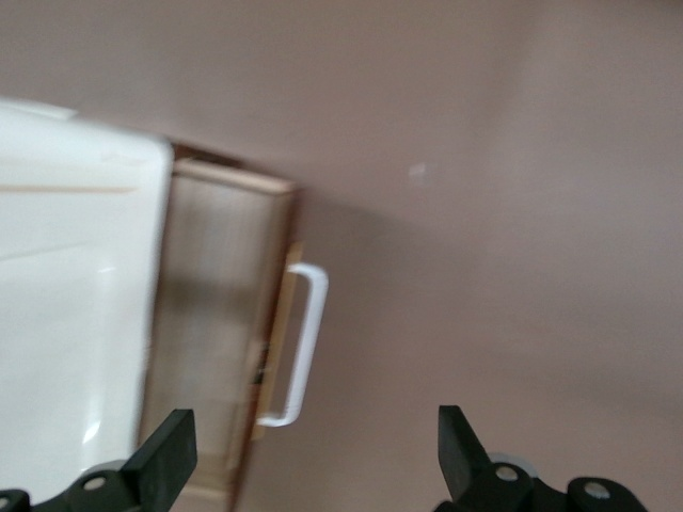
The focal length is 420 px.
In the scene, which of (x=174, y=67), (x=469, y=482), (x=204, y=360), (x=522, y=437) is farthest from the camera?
(x=522, y=437)

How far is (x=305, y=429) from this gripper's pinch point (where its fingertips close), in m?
0.47

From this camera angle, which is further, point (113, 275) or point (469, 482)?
point (113, 275)

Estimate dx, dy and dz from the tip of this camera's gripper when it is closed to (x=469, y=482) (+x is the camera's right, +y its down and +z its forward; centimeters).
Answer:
(4.6, 0.7, -5.3)

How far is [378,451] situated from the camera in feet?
1.95

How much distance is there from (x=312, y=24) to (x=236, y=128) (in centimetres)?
15.3

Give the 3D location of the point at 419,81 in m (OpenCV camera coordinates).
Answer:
(0.090, -0.218, 0.496)

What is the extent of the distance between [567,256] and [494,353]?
0.518 ft

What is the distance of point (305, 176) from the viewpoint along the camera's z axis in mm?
523

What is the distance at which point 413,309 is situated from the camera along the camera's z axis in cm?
55.2

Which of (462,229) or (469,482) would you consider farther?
(462,229)

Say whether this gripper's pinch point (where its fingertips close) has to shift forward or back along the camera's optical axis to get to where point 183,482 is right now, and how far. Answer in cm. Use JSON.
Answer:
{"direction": "back", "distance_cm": 2.9}

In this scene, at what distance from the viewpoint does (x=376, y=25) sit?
486mm

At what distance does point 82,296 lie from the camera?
252mm

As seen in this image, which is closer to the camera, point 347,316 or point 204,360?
point 204,360

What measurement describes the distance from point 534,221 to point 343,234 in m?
0.24

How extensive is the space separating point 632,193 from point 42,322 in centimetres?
60.7

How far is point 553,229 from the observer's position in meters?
0.52

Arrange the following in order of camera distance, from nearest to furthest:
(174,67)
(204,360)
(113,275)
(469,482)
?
1. (469,482)
2. (113,275)
3. (204,360)
4. (174,67)

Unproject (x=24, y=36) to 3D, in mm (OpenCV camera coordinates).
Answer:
(-391, -275, 505)

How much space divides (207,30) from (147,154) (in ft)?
0.93

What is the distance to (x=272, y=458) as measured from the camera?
604 millimetres

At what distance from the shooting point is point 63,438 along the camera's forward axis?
0.849ft

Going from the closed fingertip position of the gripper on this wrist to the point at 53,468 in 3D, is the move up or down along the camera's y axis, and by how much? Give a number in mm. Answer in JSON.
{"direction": "down", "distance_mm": 76}

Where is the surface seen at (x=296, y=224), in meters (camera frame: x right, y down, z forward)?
(-0.063, -0.049, 0.536)

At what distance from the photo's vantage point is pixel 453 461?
0.411 ft

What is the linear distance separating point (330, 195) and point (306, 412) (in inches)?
12.05
